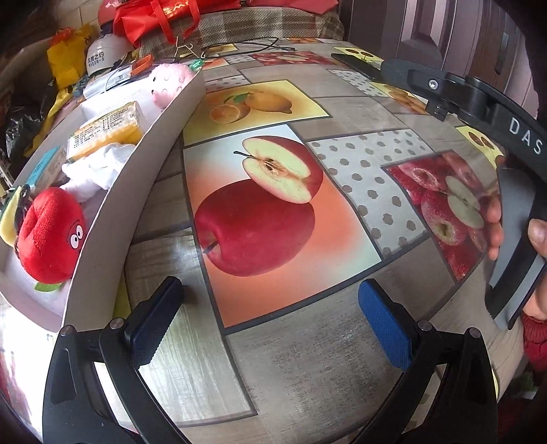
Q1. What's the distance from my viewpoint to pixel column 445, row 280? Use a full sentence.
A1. From where the picture was taken, pixel column 445, row 280 is about 11.0 centimetres away.

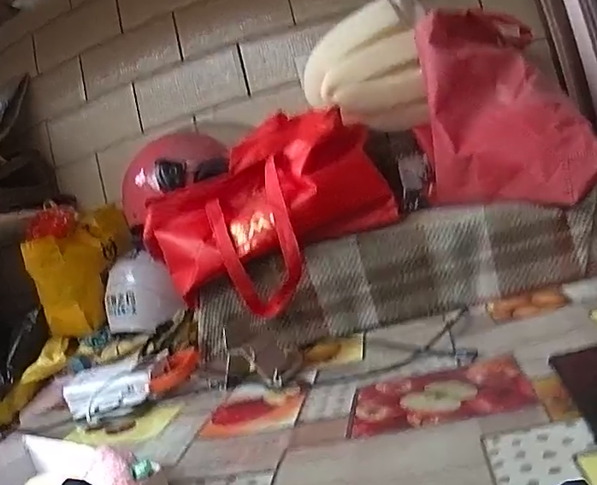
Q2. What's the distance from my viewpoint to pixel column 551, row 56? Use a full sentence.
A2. From where the picture was taken, pixel column 551, row 56 is about 91.7 centimetres away.

